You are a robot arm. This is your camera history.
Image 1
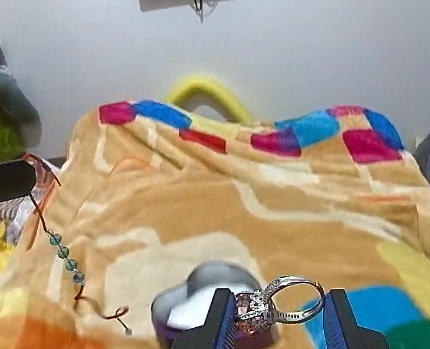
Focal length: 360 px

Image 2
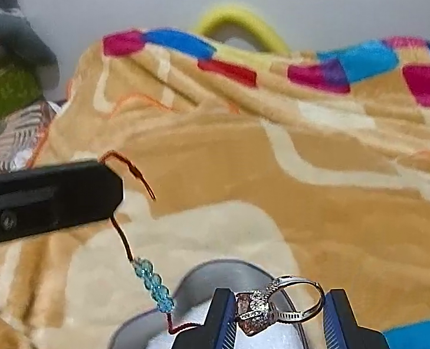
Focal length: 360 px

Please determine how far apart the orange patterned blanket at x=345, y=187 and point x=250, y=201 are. 74mm
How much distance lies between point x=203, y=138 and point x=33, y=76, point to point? 1670mm
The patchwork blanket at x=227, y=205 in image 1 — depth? 455mm
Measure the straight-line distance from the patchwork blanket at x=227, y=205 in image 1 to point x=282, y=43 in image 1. 1107mm
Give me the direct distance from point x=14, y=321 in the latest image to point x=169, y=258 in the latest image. 126mm
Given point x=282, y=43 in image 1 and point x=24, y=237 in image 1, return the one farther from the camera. Point x=282, y=43 in image 1
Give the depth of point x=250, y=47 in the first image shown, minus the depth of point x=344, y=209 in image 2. 1160mm
